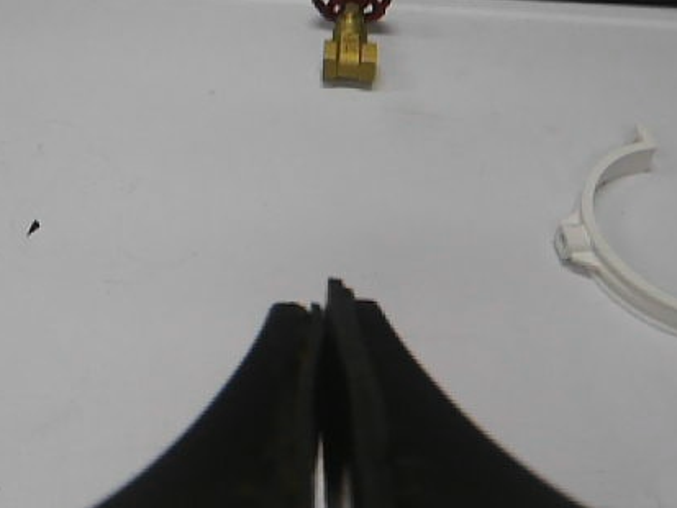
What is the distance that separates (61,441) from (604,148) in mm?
344

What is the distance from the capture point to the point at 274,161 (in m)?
0.465

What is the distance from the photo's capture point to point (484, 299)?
0.418 meters

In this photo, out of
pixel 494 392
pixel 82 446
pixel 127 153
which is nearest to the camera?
pixel 82 446

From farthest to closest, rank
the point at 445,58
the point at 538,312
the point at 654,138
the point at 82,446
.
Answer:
the point at 445,58
the point at 654,138
the point at 538,312
the point at 82,446

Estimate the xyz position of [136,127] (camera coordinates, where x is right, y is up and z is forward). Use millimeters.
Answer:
(-121, 76, 473)

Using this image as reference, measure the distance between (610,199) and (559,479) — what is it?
0.176 metres

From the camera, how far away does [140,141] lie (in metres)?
0.466

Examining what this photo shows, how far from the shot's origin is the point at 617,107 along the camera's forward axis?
0.515 metres

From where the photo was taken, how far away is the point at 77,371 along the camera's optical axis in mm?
376

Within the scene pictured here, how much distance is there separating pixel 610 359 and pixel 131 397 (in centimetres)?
22.7

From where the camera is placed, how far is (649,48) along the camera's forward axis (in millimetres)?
554

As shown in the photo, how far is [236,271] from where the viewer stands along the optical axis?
41.7 cm

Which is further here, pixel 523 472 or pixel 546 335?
pixel 546 335

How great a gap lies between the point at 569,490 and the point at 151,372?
7.55 inches

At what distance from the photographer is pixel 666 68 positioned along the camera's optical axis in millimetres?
542

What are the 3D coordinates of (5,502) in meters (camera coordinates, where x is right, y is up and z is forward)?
(-0.135, -0.100, 0.338)

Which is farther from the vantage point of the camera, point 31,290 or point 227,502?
point 31,290

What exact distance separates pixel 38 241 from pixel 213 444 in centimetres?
36.5

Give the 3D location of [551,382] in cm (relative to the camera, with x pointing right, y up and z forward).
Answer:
(10.1, -6.0, 39.2)

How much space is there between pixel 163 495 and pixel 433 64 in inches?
19.10

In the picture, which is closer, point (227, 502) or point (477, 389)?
point (227, 502)

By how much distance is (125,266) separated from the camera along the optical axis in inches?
16.24
